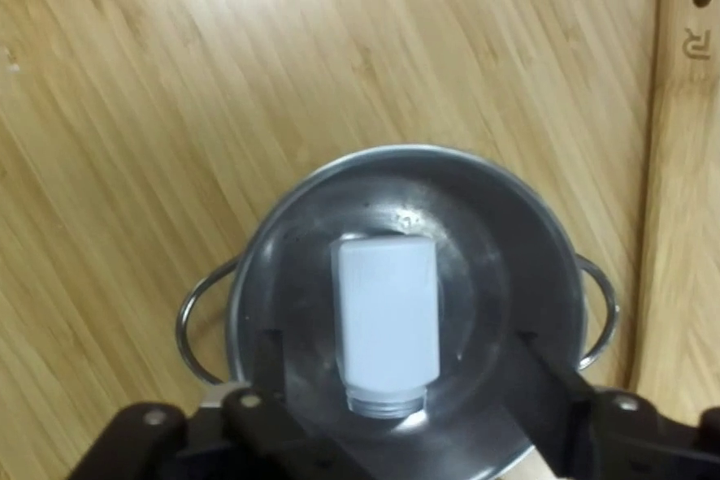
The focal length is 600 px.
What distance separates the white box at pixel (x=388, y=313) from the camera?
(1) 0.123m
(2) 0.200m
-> 2
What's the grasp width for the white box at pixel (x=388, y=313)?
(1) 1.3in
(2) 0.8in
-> 1
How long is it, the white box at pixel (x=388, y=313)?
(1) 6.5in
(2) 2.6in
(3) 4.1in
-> 2
